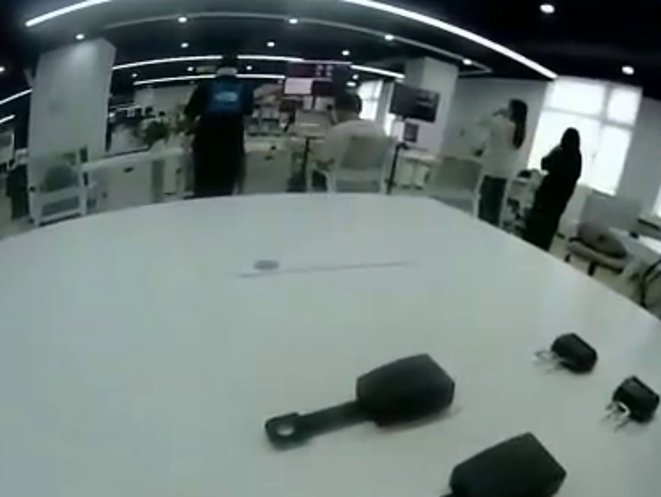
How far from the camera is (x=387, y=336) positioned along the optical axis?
15.85 inches

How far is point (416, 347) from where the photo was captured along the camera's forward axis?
0.384 meters

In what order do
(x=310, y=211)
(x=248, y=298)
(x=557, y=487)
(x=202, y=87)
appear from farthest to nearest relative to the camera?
(x=202, y=87), (x=310, y=211), (x=248, y=298), (x=557, y=487)

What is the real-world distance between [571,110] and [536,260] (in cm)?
504.3

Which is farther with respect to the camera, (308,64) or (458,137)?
(458,137)

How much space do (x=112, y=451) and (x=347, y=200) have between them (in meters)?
1.028

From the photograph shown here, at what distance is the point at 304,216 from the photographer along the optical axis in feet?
3.071

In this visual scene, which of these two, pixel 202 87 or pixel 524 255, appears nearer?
pixel 524 255

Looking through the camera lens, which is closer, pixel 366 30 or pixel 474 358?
pixel 474 358

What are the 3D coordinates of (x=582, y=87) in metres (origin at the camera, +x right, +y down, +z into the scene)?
(3.329, -2.622, 4.219)

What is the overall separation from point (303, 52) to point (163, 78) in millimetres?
2306

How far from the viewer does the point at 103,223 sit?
0.857 meters

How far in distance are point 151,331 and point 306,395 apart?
0.206m

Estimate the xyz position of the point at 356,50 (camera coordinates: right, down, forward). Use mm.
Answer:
(238, -3503, 5934)

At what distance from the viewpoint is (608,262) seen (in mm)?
2414

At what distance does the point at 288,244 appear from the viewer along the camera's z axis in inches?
27.57

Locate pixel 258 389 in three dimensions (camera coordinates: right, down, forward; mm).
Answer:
(-65, 117, 304)

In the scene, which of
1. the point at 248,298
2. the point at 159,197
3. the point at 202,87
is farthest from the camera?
the point at 159,197

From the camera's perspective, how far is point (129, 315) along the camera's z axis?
1.369 feet

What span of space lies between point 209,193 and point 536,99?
4.905 m

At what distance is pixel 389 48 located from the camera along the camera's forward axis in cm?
575.0

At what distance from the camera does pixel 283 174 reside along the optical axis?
10.865ft

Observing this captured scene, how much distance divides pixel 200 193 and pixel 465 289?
2559 millimetres
